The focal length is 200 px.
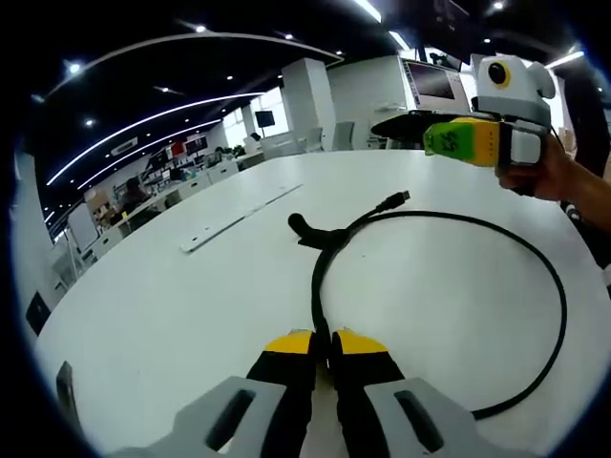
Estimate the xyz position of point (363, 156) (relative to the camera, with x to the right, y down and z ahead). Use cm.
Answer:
(14.1, -26.0, 63.2)

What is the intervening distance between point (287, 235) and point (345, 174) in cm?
27.4

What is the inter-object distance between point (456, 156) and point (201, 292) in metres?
0.25

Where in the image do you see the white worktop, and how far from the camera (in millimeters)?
[191,316], 157 millimeters

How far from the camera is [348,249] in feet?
0.68

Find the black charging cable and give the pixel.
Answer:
[563,316]

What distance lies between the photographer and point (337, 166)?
0.56 metres

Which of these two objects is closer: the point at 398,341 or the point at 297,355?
the point at 297,355

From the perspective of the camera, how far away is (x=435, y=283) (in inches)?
5.57

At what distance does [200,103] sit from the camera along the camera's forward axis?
3609 mm

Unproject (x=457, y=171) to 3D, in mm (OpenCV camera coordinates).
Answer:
(318, -148, 375)

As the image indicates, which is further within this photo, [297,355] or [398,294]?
[398,294]

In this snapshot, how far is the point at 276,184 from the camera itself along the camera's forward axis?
0.51 metres

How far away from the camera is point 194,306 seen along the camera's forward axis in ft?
0.55

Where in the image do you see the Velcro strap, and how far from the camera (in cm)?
(310, 229), 24.7 cm

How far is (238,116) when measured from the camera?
5.07 metres

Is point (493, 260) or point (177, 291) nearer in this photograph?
point (493, 260)

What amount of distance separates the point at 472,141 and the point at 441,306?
112mm

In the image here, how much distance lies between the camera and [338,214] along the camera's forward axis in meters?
0.28

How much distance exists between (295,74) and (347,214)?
4.34 m
